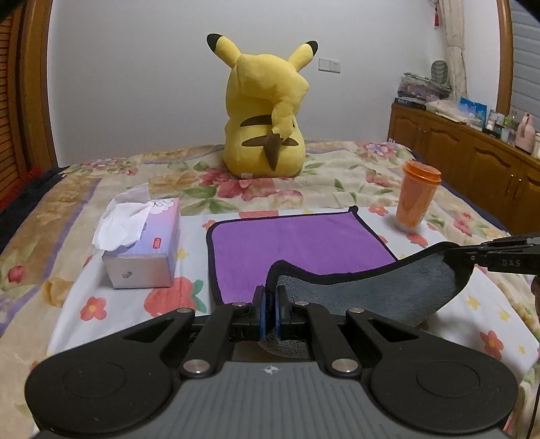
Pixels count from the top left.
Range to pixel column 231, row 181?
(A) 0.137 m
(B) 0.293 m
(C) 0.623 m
C
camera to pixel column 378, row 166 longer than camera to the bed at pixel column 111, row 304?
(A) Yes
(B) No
A
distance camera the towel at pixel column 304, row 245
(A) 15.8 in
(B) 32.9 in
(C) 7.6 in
A
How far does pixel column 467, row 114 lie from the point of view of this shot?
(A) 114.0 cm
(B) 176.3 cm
A
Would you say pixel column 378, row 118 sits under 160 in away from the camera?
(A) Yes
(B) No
A
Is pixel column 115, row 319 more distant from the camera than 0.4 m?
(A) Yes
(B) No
B
